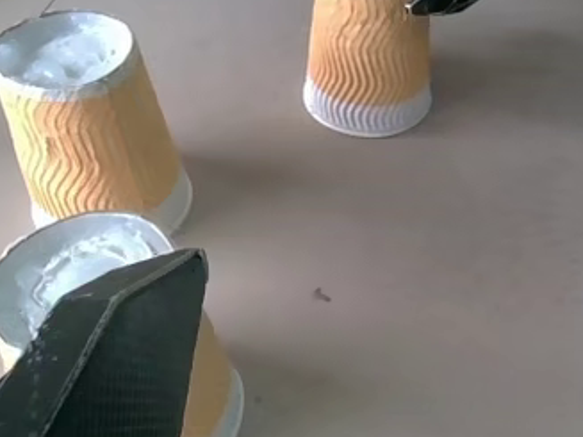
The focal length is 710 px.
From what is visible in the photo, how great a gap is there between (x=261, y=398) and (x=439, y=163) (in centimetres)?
15.1

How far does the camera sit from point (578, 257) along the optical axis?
11.96 inches

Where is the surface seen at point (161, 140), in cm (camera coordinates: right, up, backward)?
(-5.4, 3.4, -31.2)

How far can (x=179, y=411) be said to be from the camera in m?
0.090

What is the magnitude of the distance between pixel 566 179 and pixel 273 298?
158 mm

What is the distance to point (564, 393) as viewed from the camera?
26.0 cm

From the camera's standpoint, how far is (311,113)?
0.375m

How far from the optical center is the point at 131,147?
0.978 feet

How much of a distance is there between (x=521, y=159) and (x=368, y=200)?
8.4cm

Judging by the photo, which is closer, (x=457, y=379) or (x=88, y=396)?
(x=88, y=396)

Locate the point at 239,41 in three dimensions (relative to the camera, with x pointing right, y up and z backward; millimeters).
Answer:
(-29, 103, -421)

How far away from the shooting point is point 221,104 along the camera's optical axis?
15.10 inches

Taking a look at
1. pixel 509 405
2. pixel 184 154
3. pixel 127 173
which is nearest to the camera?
pixel 509 405

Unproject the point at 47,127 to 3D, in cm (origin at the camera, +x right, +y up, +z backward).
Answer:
(-9.1, 3.4, -28.0)

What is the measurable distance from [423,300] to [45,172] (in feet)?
0.532

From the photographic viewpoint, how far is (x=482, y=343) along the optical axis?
0.908 feet

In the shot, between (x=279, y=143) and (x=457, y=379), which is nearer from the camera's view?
(x=457, y=379)

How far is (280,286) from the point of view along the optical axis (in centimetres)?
30.1

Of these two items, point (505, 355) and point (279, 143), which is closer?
point (505, 355)

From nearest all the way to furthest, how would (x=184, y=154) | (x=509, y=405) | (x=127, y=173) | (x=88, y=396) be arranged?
(x=88, y=396), (x=509, y=405), (x=127, y=173), (x=184, y=154)

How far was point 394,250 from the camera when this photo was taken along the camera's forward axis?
31.1cm

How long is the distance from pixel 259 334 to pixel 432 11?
16.5 centimetres

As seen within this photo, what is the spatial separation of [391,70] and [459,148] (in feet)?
0.173
